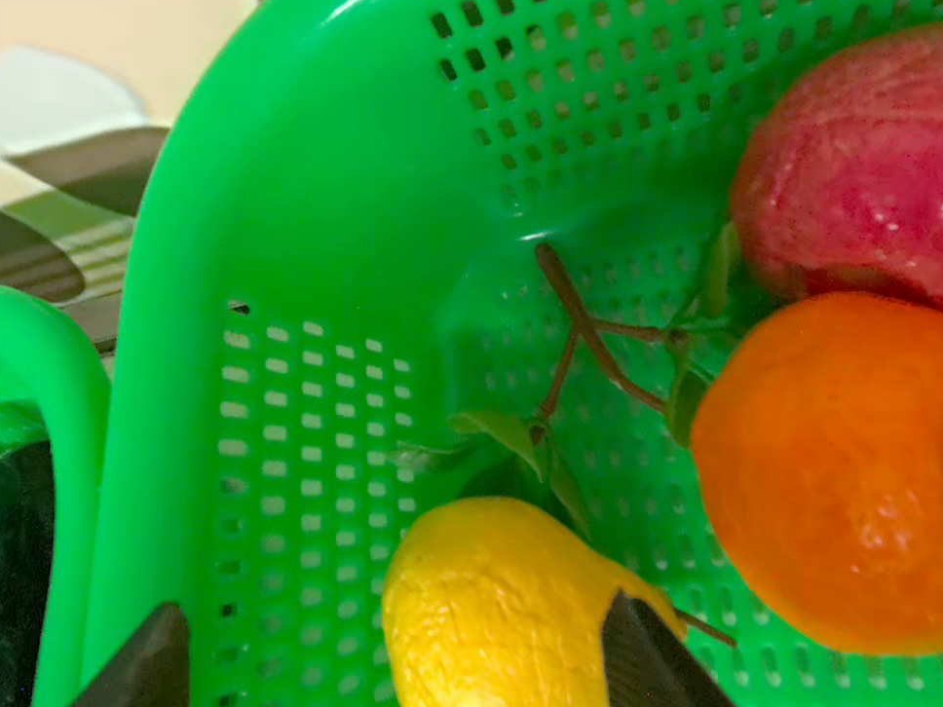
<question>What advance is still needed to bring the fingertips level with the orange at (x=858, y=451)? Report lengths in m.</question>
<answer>0.02 m</answer>
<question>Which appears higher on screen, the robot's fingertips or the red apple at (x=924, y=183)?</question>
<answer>The red apple at (x=924, y=183)</answer>
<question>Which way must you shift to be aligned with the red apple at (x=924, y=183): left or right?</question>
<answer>Right</answer>
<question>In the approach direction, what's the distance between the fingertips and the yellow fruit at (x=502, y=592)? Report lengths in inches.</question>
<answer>1 in</answer>
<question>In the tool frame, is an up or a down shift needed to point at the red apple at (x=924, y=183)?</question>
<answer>Up</answer>
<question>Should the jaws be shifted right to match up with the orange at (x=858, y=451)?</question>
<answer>Yes</answer>
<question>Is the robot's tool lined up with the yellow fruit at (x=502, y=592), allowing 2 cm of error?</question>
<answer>No</answer>
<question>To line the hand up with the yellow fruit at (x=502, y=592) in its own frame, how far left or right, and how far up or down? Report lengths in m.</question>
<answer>Right: 0.02 m, down: 0.03 m</answer>
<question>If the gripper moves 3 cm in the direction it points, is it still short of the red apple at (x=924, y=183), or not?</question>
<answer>Yes</answer>
